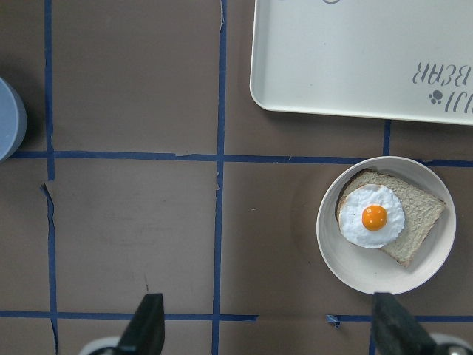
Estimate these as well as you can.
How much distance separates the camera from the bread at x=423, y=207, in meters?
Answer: 0.485 m.
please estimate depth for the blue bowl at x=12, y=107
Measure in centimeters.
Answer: 46.1 cm.
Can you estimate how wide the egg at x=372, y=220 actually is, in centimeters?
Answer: 9.3 cm.
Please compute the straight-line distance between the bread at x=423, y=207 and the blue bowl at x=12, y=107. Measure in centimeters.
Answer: 58.4 cm.
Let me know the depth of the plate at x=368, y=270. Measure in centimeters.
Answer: 50.9 cm.
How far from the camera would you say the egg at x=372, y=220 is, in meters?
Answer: 0.471 m.
